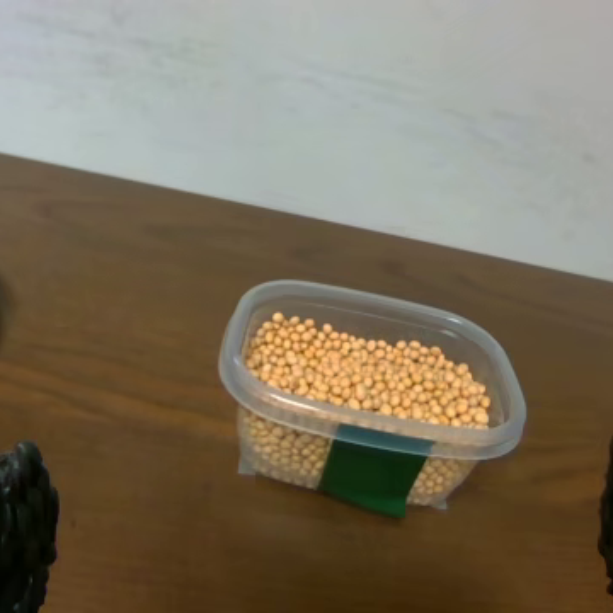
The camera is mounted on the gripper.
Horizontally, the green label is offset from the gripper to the right.
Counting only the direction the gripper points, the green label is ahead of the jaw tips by 0.145 m.
